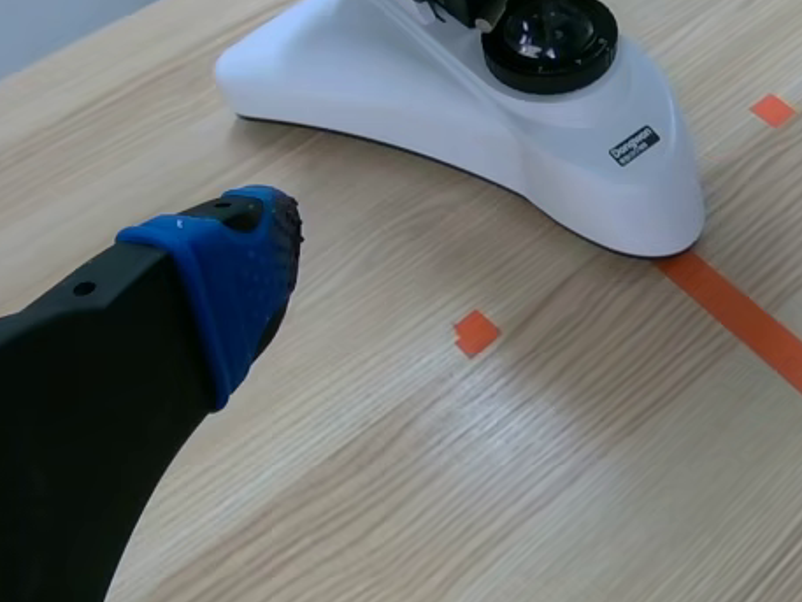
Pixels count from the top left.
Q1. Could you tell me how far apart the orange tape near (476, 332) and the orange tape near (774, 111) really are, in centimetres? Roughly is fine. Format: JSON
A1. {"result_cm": 21}

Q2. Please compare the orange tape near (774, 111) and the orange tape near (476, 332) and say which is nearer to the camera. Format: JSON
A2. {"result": "orange tape near (476, 332)"}

